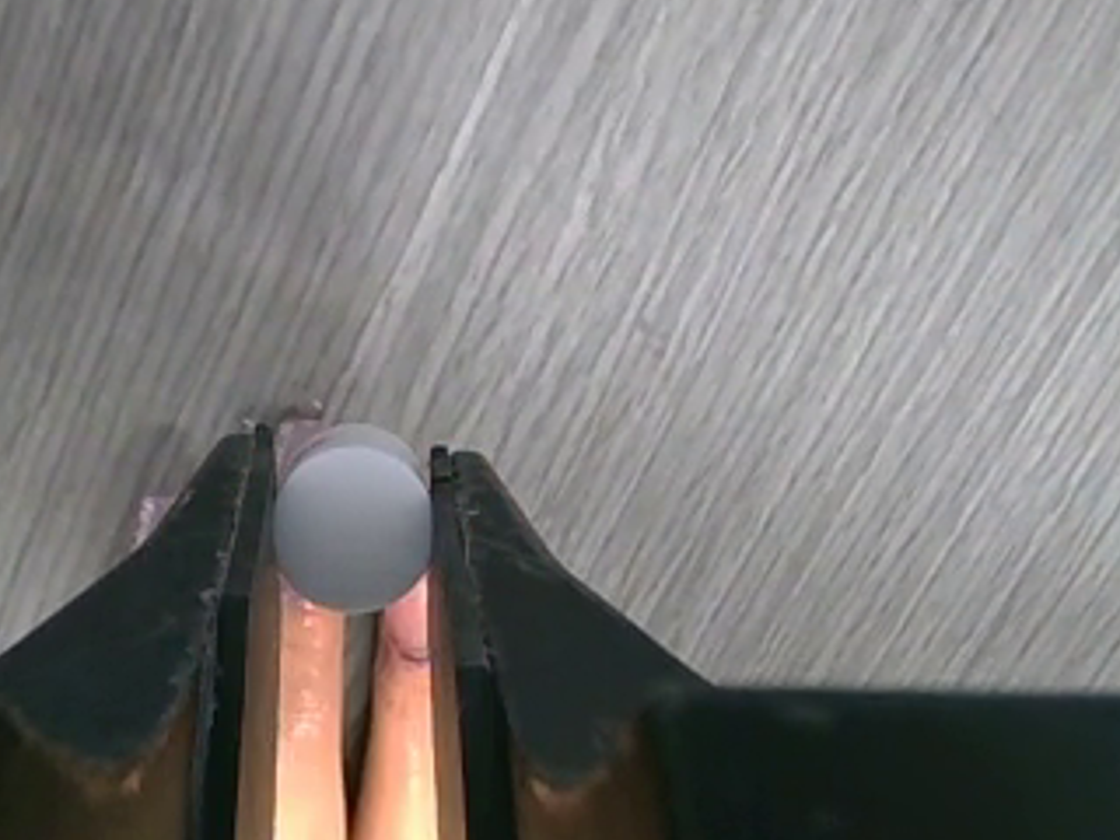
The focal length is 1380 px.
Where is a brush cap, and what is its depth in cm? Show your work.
Position in the image: (355, 519)
Endpoints: (351, 425), (351, 614)
Size in the image = 614 - 425 = 189 px
True size ~ 1.8 cm
Depth = focal length * true size / size in the image = 1380 * 1.8 / 189 = 13.1 cm
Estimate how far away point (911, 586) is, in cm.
20.9
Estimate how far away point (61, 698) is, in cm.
8.0
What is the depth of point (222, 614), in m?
0.096
